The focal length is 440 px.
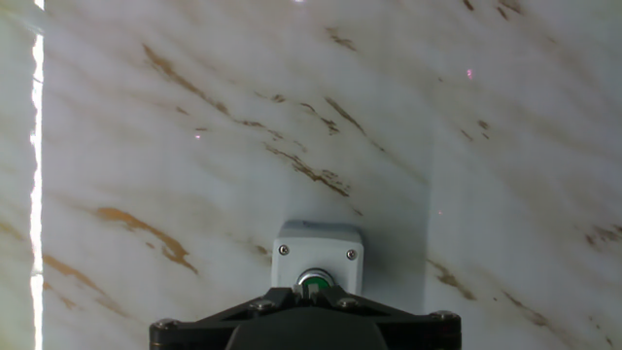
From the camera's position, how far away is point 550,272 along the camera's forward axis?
15.51 inches

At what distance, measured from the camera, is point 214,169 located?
15.63 inches

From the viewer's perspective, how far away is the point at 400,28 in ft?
1.265

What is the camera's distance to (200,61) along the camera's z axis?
1.285 ft

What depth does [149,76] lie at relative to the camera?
1.292 ft

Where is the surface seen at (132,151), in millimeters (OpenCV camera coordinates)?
(-164, -18, 398)

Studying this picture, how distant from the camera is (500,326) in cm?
39.8

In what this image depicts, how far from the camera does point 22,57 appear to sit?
39.6cm

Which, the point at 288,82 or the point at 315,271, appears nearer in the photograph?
the point at 315,271

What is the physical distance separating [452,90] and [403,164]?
7.7 centimetres

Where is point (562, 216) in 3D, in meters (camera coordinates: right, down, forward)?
(0.220, 0.040, 0.391)

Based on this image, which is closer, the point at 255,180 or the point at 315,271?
the point at 315,271

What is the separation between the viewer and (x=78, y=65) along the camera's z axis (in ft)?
1.296

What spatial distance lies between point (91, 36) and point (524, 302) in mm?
454

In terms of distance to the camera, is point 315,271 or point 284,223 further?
point 284,223

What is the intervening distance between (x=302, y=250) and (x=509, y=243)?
0.636 feet

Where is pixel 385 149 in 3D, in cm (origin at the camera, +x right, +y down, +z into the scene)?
(6.4, -2.0, 39.2)

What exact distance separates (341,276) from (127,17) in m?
0.291

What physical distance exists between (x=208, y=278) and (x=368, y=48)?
25.3 centimetres

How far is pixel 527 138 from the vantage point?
0.388m

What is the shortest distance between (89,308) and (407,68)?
1.190 ft
